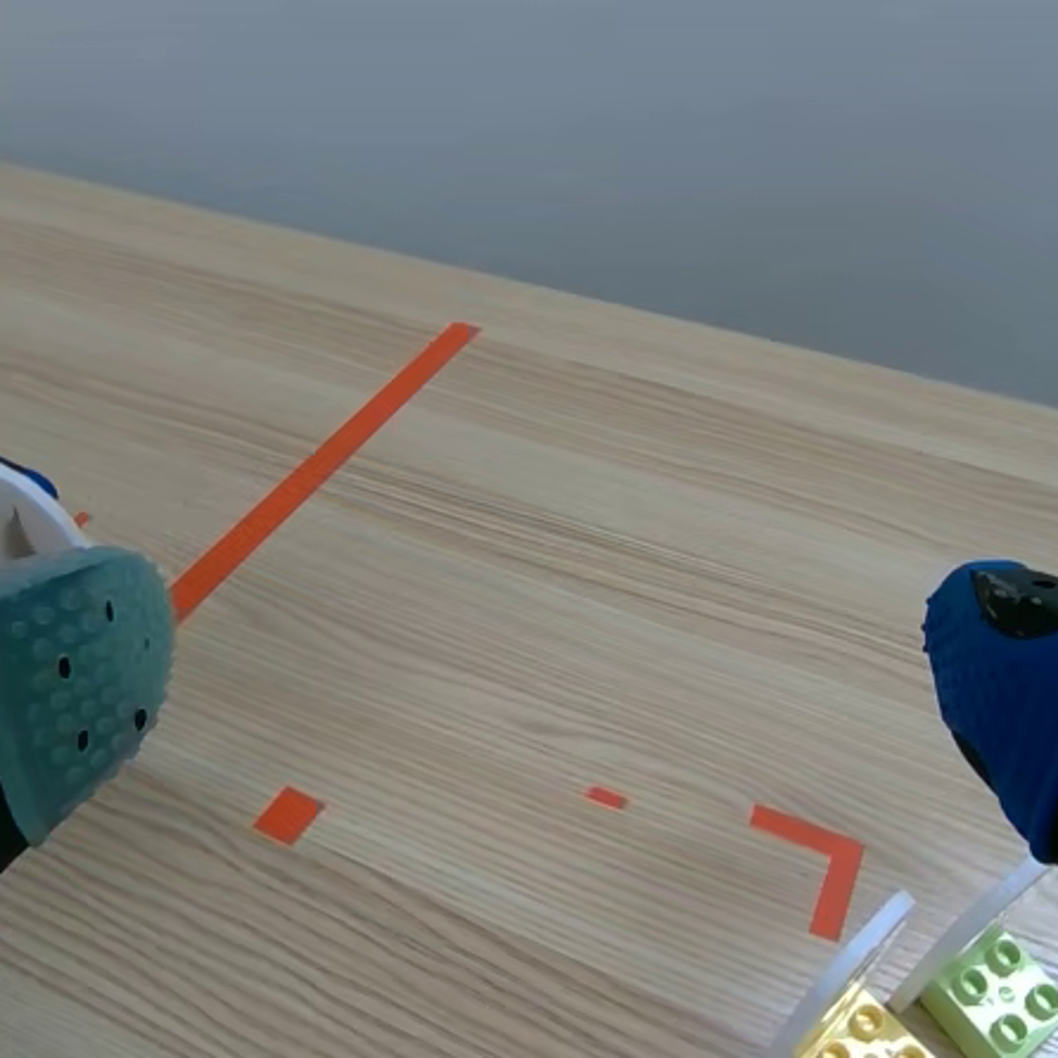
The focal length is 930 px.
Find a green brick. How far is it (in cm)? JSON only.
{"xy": [995, 1002], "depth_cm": 28.8}
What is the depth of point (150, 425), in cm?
51.0
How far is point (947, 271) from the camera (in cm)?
125.7
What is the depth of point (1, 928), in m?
0.32
